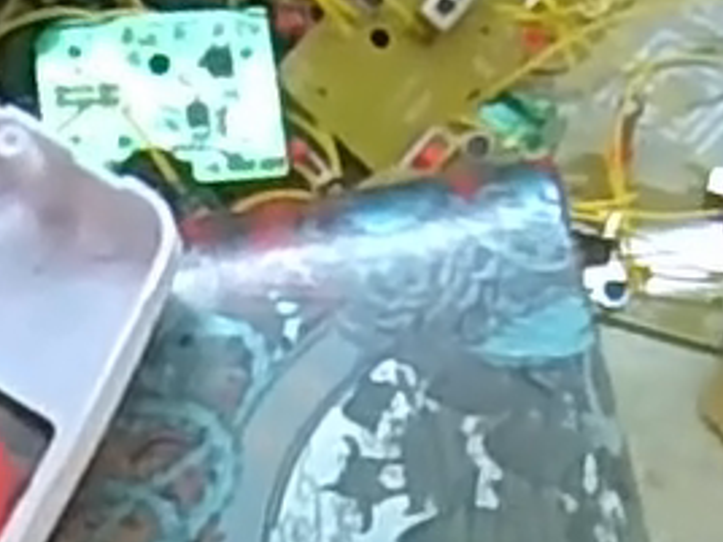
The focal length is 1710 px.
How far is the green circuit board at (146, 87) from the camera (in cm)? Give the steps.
Opposite edges: (36, 96), (281, 96)
Physical size ≈ 4.4 cm
Size in pixels = 281 - 36 = 245 px
Depth = focal length · physical size / size in pixels = 1710 · 4.4 / 245 = 30.7 cm
